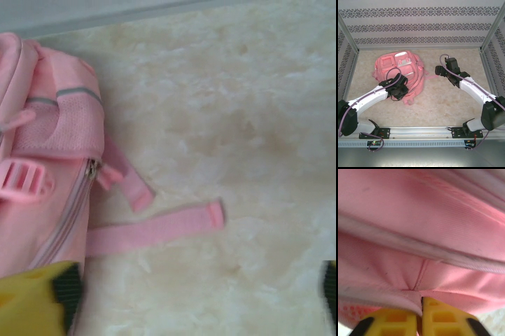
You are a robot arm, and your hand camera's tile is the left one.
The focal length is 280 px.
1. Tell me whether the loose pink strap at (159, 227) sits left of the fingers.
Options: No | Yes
Yes
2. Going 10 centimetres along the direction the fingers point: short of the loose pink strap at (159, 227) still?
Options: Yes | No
Yes
